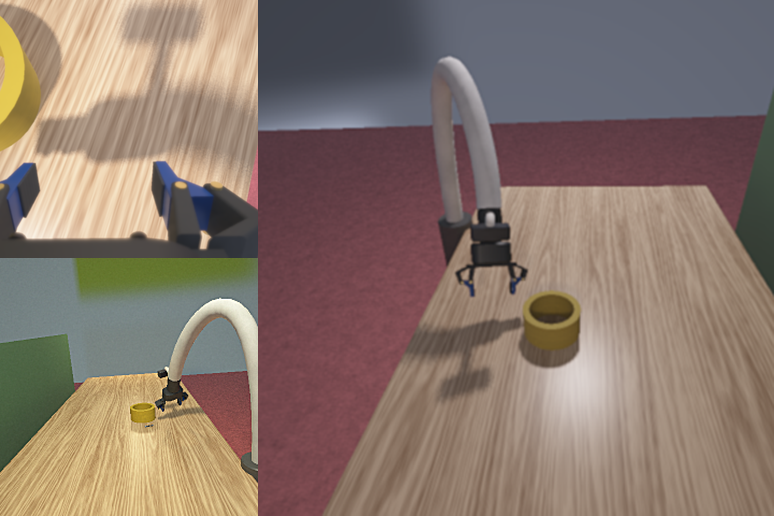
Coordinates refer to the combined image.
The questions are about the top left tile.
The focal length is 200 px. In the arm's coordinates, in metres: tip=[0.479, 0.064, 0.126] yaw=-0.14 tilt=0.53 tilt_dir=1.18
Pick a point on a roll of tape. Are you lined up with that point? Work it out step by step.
Roll of tape: at (16, 92)
Going straight down, the gripper lands at: (91, 171)
Offset right in the picture ≈ -0.046 m
Offset up in the picture ≈ 0.049 m
Picture right, in the arm's axes = (cos(yaw), sin(yaw)) = (cos(-0.14), sin(-0.14)) = (0.990, -0.140)
Picture up, in the arm's axes = (-sin(yaw), cos(yaw)) = (0.140, 0.990)
Move = offset right × picture right + offset up × picture up = -0.046 × (0.990, -0.140) + 0.049 × (0.140, 0.990) = (-0.039, 0.055) m
Goal = tip + move = (0.479, 0.064) + (-0.039, 0.055) = (0.440, 0.119) m
Distance to move = √((-0.039)² + 0.055²) = 0.067 m
Lined up (within 0.02 m)? 0.067 ≥ 0.02, so no
